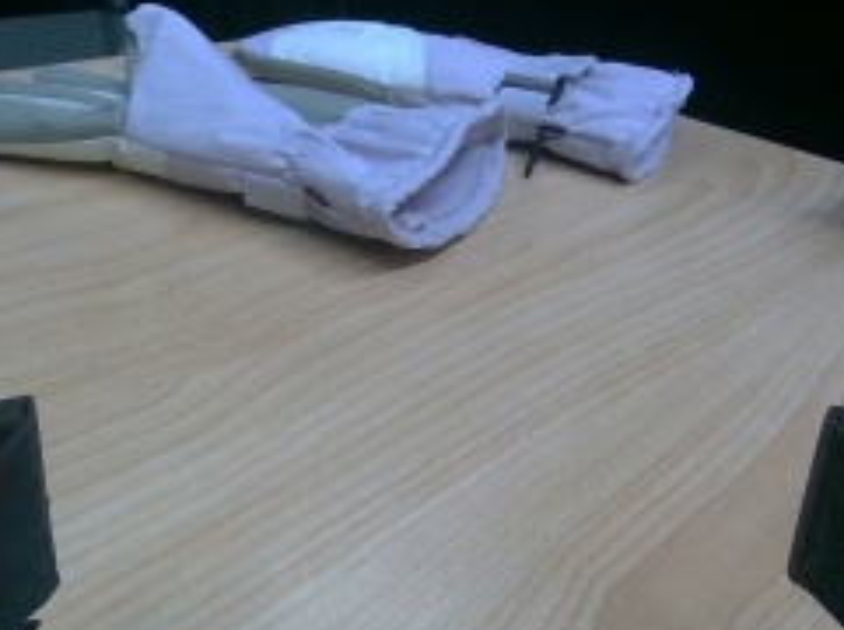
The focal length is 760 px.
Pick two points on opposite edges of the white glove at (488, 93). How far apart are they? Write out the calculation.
True size ≈ 23.3 cm
Edge pixels: (241, 44), (670, 130)
Size in the image = √((670 − 241)² + (130 − 44)²) = 438 px
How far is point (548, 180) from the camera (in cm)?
35.7
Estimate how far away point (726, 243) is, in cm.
31.3
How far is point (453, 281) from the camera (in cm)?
27.3
